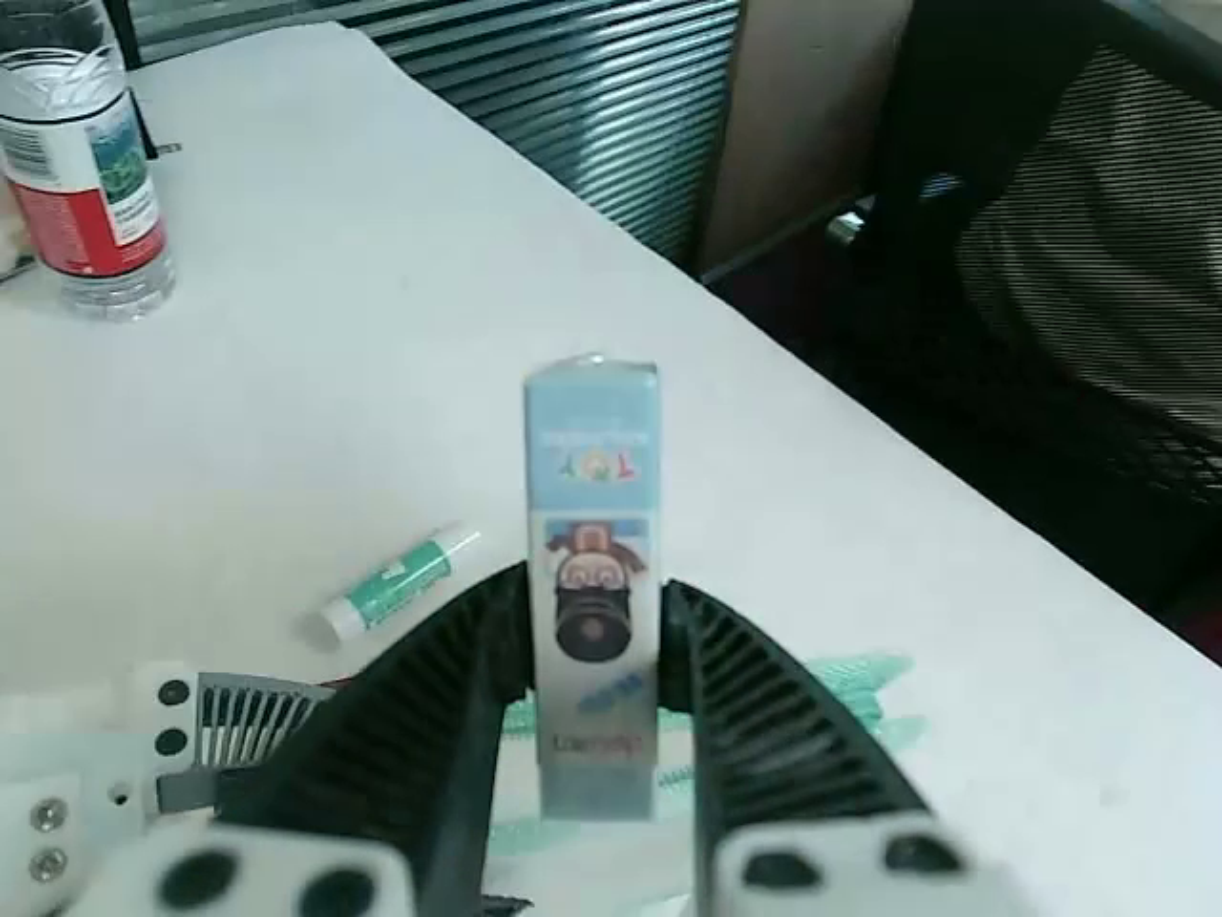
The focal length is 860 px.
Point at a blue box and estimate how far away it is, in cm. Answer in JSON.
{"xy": [590, 459], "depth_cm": 12.1}
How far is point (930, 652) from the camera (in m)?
0.447
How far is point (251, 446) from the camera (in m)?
0.452
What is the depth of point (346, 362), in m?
0.502
